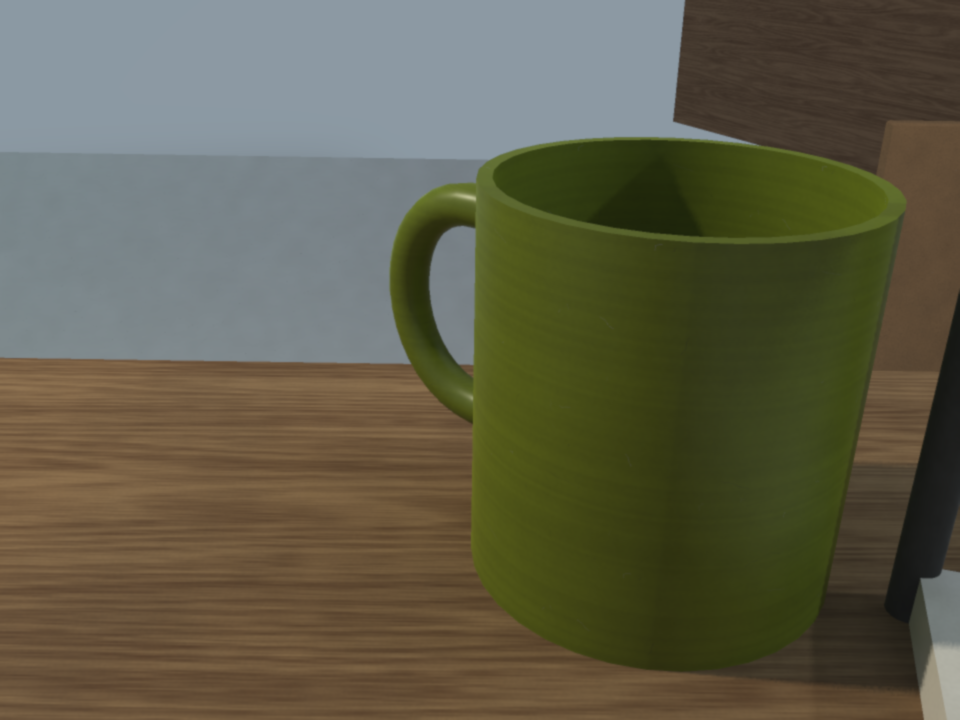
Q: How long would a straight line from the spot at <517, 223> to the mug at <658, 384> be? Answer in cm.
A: Approx. 3.6 centimeters.
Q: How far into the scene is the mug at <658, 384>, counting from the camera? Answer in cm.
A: Approx. 15.7 centimeters.
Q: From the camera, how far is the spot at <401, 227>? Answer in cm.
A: Approx. 22.7 centimeters.
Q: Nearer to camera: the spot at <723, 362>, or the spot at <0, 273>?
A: The spot at <723, 362>.
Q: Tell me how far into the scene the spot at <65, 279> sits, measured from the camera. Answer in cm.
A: Approx. 304.1 centimeters.
